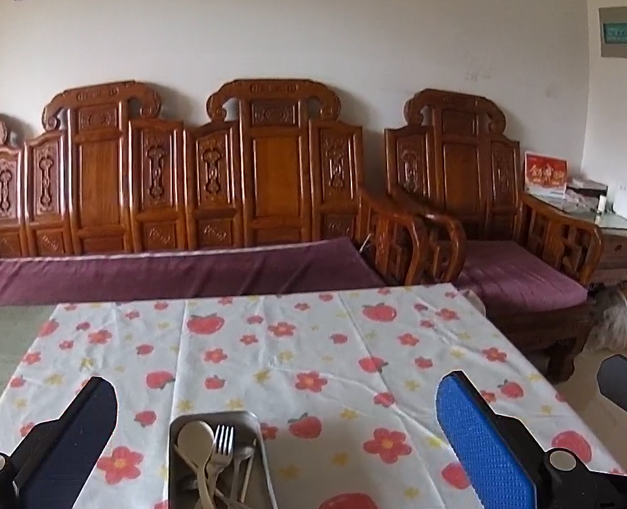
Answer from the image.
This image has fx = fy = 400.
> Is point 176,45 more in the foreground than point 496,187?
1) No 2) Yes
2) Yes
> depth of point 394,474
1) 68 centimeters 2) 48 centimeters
2) 48 centimeters
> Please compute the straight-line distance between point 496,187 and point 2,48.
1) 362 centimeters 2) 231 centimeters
2) 231 centimeters
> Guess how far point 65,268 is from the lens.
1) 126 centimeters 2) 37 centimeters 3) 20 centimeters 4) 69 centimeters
1) 126 centimeters
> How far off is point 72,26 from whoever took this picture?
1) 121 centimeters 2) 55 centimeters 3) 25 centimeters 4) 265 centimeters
1) 121 centimeters
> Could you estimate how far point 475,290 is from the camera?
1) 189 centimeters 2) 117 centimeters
2) 117 centimeters
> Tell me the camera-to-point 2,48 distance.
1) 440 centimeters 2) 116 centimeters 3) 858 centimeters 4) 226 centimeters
2) 116 centimeters
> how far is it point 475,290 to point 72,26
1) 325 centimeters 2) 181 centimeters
2) 181 centimeters
